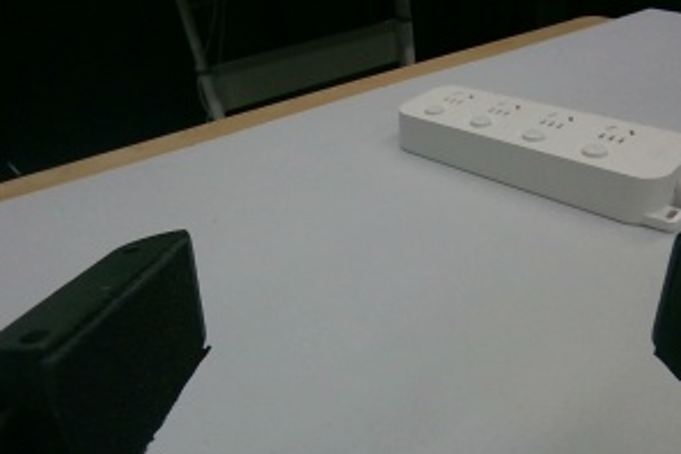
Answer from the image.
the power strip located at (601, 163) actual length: 0.20 meters
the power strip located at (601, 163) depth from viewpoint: 0.30 meters
